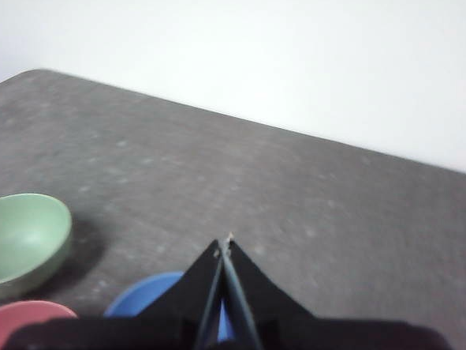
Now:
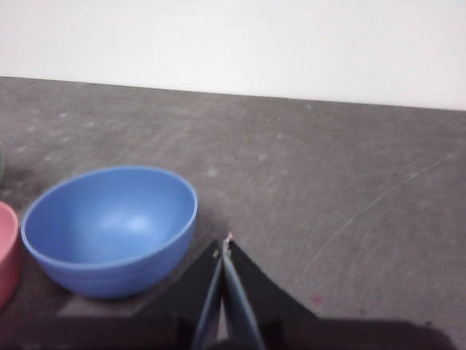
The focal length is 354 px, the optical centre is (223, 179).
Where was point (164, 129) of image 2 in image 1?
[217, 176]
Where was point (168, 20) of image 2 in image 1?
[232, 49]
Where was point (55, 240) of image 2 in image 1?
hidden
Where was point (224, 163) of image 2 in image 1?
[273, 236]
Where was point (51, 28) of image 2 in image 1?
[114, 39]
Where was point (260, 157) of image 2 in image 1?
[309, 233]
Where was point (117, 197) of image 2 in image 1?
hidden
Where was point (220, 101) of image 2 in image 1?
[274, 139]
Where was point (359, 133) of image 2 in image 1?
[416, 211]
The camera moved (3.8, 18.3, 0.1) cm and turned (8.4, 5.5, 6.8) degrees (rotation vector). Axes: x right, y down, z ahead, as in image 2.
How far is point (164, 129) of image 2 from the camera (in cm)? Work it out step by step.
In image 1: (217, 176)
Lens distortion: small
Corrected for the turn = (217, 176) rotated by (-8.4, -5.5, -6.8) degrees = (185, 231)
Shift in y = 231 − 129 = 102 px
Pixels from centre = 231 − 179 = 52 px
Depth = (focal length × move down − pixels from centre × move ahead) ÷ shift = (354 × 18.3 − 52 × 0.1) ÷ 102 = (6478.2 − 5.2) ÷ 102 = 6473 ÷ 102 = 63.5 cm
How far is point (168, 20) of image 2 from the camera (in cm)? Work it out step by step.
In image 1: (232, 49)
Lens distortion: small
Corrected for the turn = (232, 49) rotated by (-8.4, -5.5, -6.8) degrees = (186, 107)
Shift in y = 107 − 20 = 87 px
Pixels from centre = 107 − 179 = -72 px
Depth = (focal length × move down − pixels from centre × move ahead) ÷ shift = (354 × 18.3 − (-72) × 0.1) ÷ 87 = (6478.2 − (-7.2)) ÷ 87 = 6485.4 ÷ 87 = 74.5 cm
